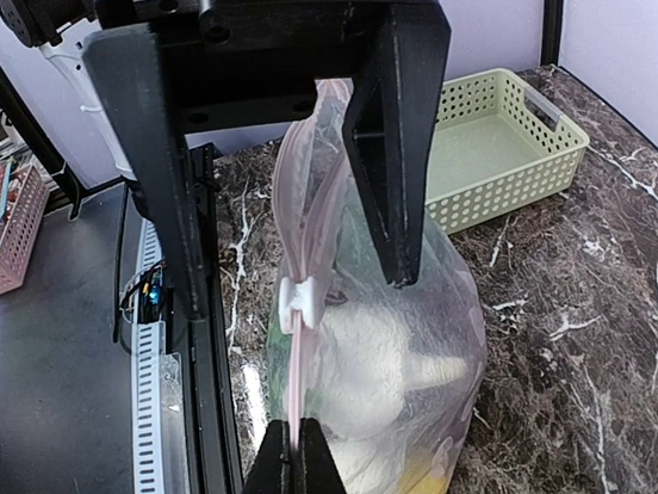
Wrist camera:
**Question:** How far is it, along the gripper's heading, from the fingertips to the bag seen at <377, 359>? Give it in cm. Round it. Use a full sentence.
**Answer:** In the pointing direction, the distance still to close between the jaws and the bag seen at <377, 359> is 9 cm.

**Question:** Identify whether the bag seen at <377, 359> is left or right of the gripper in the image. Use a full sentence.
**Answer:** The lateral correction needed for the bag seen at <377, 359> is to the right.

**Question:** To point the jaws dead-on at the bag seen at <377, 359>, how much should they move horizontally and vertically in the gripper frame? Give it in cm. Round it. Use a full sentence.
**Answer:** The sideways and vertical offset from the gripper's axis to the bag seen at <377, 359> is 4 cm to the right and 6 cm down.

